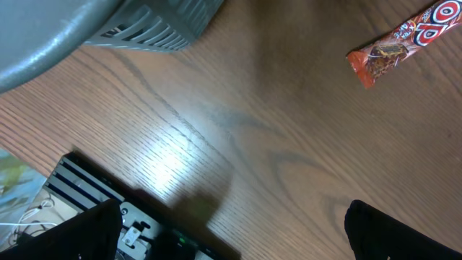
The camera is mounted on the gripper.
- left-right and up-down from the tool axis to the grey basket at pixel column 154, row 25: Left by 4.7 centimeters / up by 6.7 centimeters.
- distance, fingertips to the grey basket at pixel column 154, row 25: 11.9 centimeters.
